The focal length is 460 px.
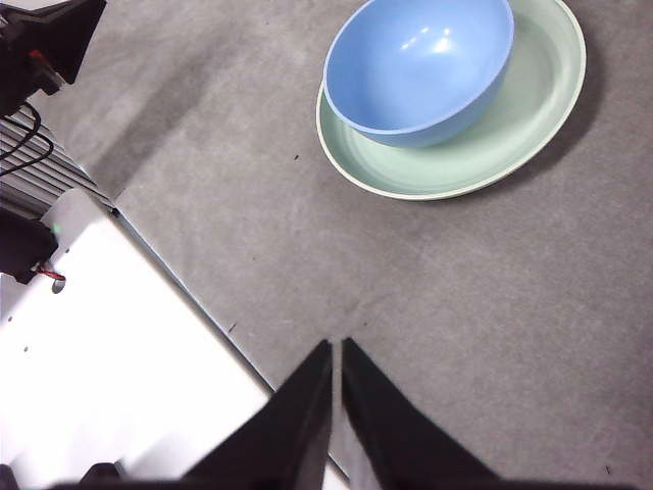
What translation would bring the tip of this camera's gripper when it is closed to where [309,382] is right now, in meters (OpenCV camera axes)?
(-0.006, -0.001, -0.027)

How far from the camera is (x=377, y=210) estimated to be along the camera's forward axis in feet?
1.182

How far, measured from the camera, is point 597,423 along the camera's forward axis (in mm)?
254

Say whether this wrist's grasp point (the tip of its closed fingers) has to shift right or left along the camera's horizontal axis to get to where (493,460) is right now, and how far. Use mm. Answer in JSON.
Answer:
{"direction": "right", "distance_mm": 91}

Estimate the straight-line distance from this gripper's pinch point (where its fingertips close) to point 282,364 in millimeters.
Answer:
232

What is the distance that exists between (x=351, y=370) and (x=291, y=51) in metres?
0.429

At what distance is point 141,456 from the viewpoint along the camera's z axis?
36.2 centimetres

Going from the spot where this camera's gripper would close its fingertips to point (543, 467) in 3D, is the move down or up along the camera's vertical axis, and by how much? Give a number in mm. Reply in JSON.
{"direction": "down", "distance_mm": 94}

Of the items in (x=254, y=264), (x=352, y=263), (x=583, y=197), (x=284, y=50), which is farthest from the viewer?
(x=284, y=50)

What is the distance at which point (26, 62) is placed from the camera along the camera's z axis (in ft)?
1.217

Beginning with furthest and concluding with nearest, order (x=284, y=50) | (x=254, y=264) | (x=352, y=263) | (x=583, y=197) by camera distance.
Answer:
(x=284, y=50) → (x=254, y=264) → (x=352, y=263) → (x=583, y=197)

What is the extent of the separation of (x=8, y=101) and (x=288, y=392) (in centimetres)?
40.5

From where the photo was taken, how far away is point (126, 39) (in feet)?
1.978

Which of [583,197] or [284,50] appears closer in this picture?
[583,197]

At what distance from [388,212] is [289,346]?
12.7 cm

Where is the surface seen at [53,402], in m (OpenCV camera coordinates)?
(-0.257, 0.145, 0.421)

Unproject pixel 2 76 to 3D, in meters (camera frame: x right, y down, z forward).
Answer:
(-0.261, -0.132, 0.360)

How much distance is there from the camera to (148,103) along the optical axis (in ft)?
1.745

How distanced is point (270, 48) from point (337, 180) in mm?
189

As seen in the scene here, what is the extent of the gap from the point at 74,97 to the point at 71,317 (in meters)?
0.315

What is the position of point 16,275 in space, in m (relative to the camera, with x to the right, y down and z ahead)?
(-0.337, 0.033, 0.489)

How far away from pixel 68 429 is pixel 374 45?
0.421 metres

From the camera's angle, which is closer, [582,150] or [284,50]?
[582,150]

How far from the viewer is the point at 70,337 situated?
1.452 ft

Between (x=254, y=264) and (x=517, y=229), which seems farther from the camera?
(x=254, y=264)

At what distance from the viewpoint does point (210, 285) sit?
0.399 meters

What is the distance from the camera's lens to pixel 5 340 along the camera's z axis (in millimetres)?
481
